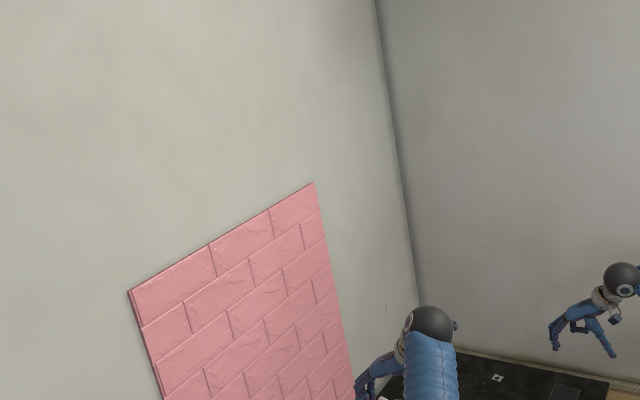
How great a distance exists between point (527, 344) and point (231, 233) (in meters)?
1.124

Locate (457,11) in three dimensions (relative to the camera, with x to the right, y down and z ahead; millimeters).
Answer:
(382, -524, 1556)

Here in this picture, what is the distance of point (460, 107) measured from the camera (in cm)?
165.2

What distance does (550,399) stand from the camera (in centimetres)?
159.4

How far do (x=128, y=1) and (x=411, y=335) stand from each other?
0.770m

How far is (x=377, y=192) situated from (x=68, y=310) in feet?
3.365

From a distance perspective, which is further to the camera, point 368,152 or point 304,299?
point 368,152

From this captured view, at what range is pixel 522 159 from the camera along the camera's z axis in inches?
63.14

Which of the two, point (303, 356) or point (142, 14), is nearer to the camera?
point (142, 14)

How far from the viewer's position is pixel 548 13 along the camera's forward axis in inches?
56.27

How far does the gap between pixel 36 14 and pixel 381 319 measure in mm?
1299

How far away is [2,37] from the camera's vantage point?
2.711 feet

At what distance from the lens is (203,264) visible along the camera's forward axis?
45.37 inches

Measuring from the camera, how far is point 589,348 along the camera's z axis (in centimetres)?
169.9

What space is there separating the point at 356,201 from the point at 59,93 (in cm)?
92.3

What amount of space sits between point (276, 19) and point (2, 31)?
642 mm

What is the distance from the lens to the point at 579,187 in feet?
5.061

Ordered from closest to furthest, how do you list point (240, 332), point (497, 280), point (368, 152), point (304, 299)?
point (240, 332), point (304, 299), point (368, 152), point (497, 280)

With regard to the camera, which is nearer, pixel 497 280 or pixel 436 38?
pixel 436 38

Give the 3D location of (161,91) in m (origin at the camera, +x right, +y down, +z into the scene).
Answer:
(-0.301, -0.206, 1.061)

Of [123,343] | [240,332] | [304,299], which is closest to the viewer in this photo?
[123,343]

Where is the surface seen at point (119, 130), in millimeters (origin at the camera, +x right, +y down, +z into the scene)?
(-355, -123, 991)

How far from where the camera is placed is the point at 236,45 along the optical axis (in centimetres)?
121.8
